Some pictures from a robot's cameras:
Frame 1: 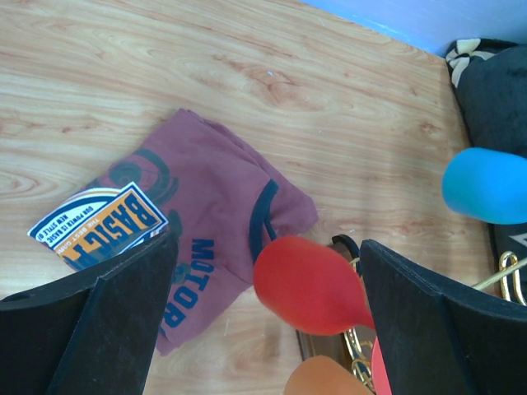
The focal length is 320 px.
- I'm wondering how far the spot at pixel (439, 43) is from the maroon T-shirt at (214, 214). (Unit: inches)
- 21.1 inches
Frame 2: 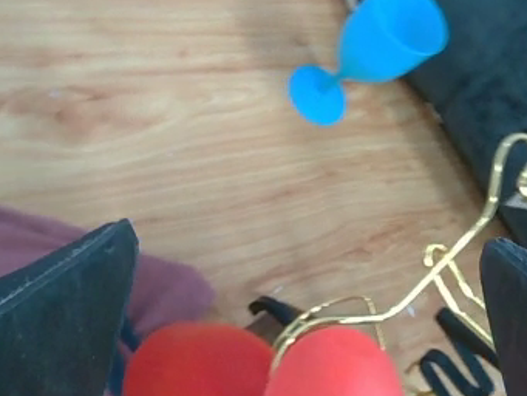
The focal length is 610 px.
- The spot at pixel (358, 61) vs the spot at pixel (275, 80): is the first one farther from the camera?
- No
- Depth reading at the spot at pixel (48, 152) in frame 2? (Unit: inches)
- 20.6 inches
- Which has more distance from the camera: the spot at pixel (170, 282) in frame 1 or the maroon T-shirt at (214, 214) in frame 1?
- The maroon T-shirt at (214, 214) in frame 1
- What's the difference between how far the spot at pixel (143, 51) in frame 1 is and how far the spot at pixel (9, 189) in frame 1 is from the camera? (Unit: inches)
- 2.5 inches
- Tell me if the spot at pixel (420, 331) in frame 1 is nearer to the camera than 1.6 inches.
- No
